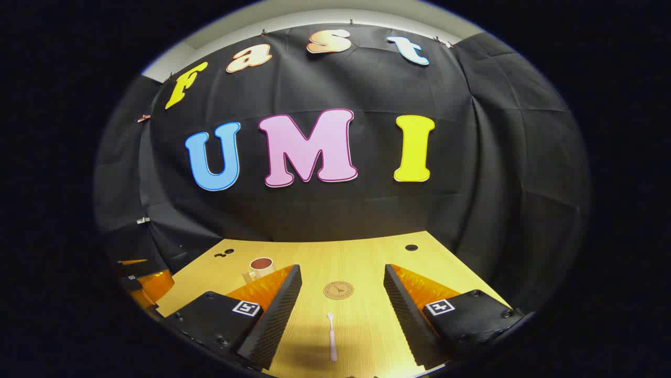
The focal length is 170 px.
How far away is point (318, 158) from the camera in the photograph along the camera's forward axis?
23.80 inches

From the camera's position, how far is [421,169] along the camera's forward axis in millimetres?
624

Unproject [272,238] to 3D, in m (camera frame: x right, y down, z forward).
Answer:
(-0.305, 0.242, 0.738)

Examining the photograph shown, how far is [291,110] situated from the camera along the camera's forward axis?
0.53 meters

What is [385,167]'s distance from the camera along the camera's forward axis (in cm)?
62.3

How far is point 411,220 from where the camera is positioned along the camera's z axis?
2.312ft

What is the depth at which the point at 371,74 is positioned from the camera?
0.49m

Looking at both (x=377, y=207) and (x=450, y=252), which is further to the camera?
(x=377, y=207)

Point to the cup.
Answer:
(261, 267)

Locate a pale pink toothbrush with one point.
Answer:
(332, 336)

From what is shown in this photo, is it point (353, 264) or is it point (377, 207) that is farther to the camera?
point (377, 207)

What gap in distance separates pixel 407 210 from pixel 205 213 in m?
0.99

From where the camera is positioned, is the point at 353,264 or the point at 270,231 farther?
the point at 270,231

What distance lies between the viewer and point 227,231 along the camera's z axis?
0.72m

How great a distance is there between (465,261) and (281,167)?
1037mm

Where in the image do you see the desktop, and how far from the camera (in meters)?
(367,258), 0.579 meters

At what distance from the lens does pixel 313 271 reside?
1.714 ft

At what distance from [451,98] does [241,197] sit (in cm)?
107.9

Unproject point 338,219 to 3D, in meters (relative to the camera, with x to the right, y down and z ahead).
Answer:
(0.011, 0.120, 0.699)

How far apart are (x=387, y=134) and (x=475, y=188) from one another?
56.2cm

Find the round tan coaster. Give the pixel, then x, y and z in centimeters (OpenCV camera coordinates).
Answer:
[338,289], at (0.6, 31.7, 42.1)
